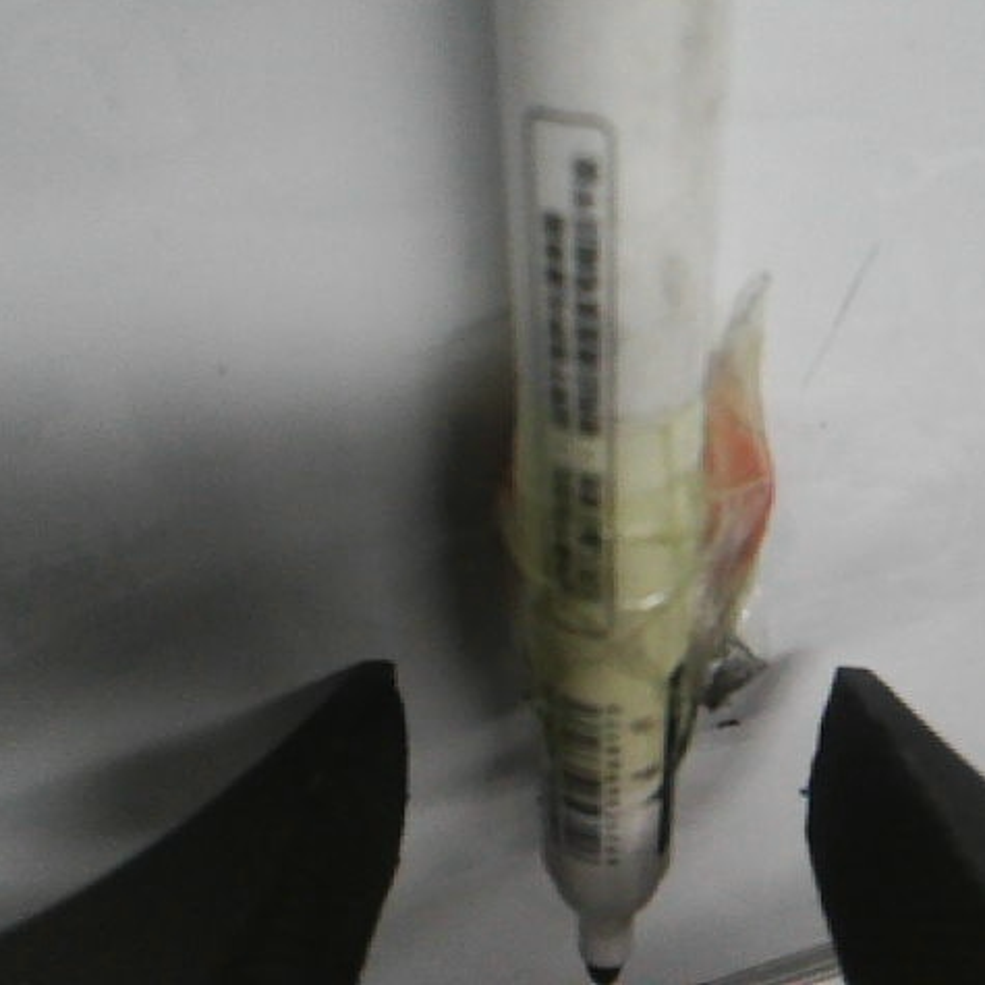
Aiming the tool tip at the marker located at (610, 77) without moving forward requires 0.0 centimeters to the left and 7.1 centimeters up.
